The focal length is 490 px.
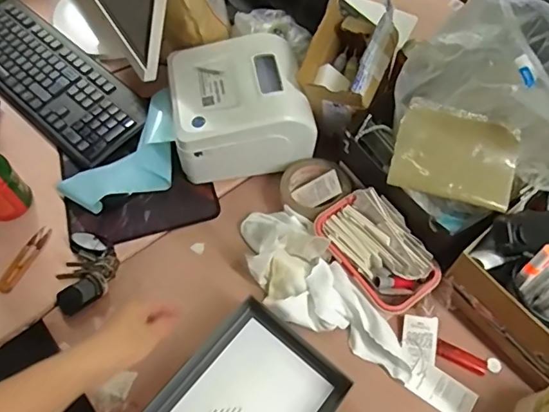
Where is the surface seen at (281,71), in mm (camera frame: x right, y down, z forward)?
(10, -186, 675)

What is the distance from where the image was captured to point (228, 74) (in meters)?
0.686

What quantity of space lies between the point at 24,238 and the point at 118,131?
0.695 feet

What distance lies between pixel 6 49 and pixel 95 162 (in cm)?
31.8

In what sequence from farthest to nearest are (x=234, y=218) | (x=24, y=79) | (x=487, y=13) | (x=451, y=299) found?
(x=24, y=79) > (x=234, y=218) > (x=451, y=299) > (x=487, y=13)

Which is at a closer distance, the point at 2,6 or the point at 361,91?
the point at 361,91

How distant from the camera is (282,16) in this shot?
80.1cm

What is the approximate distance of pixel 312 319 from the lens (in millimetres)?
630

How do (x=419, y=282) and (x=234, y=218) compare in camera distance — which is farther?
(x=234, y=218)

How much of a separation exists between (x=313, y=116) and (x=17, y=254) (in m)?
0.464

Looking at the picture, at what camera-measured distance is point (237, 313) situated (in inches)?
24.02

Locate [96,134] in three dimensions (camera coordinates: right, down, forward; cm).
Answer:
(-28.2, -11.4, 77.2)

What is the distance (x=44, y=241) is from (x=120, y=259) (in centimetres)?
11.4

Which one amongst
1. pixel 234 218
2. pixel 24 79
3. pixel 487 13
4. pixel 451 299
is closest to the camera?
pixel 487 13

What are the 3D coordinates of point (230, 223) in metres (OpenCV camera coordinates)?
(-0.065, 0.026, 0.718)

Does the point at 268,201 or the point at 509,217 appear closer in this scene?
the point at 509,217

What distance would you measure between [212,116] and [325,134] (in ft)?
0.570

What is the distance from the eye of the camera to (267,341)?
615mm

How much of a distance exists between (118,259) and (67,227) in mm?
91

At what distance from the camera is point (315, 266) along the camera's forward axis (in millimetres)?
646

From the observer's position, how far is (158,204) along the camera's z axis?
72.9cm

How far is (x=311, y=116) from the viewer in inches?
27.19

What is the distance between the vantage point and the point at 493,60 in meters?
0.547
